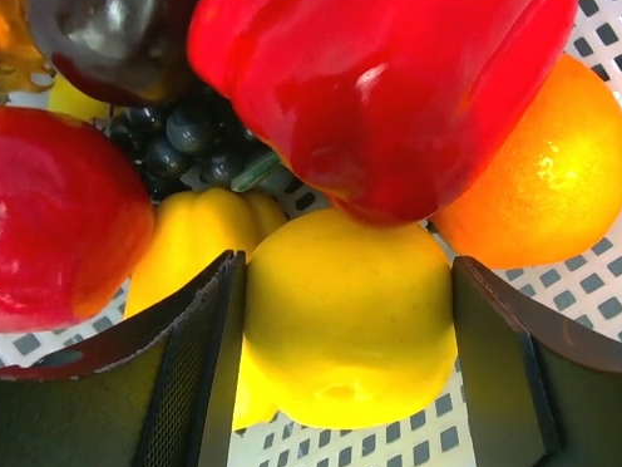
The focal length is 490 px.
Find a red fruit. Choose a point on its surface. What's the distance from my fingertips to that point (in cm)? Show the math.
Where the fingertips would meet: pixel (352, 265), depth ≈ 14.9 cm
Red fruit: pixel (57, 211), depth ≈ 14.2 cm
Ahead = object depth − fingertip depth = 14.2 − 14.9 = -0.7 cm
Right of the fingertips ≈ -8.6 cm
Down from the fingertips ≈ -1.6 cm
Straight-line distance = √(ahead² + right² + down²) = √((-0.7)² + (-8.6)² + (-1.6)²) = 8.8 cm
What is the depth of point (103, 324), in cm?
20.6
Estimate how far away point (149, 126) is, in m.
0.182
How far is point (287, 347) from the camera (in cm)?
12.8
